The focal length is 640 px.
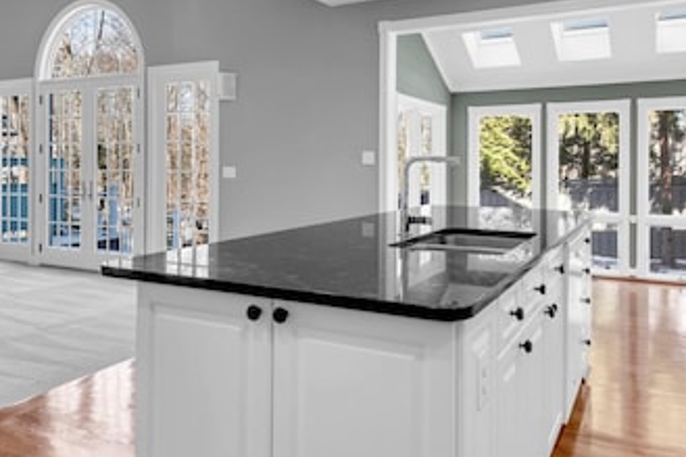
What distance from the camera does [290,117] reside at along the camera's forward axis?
5724 millimetres

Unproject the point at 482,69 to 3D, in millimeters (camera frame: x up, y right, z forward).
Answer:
(1779, 1557, 6992)

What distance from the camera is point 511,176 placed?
24.1 ft

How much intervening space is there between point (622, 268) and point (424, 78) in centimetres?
287

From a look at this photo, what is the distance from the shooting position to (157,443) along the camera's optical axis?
5.56 feet

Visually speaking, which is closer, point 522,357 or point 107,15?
point 522,357

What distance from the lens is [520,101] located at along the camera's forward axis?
23.4ft

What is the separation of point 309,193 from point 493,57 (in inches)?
108

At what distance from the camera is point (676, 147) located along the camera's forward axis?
6413mm

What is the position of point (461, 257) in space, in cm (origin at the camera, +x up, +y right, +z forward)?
(-8, 34, 186)

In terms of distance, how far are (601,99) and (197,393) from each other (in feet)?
20.4

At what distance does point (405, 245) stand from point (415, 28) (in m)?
3.36

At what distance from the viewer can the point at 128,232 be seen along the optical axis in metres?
6.77

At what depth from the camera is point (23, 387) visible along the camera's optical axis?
11.1 ft

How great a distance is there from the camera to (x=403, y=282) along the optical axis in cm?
150

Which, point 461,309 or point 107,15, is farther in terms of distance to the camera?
point 107,15

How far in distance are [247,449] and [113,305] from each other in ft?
13.1

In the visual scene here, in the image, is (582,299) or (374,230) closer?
(374,230)

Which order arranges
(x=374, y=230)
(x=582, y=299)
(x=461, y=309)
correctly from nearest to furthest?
(x=461, y=309)
(x=374, y=230)
(x=582, y=299)

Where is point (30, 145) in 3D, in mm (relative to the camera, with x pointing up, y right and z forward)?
(983, -3652, 7289)

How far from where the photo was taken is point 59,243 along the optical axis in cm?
715

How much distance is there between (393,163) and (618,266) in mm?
2987

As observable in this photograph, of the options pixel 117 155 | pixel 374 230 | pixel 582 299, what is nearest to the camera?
pixel 374 230
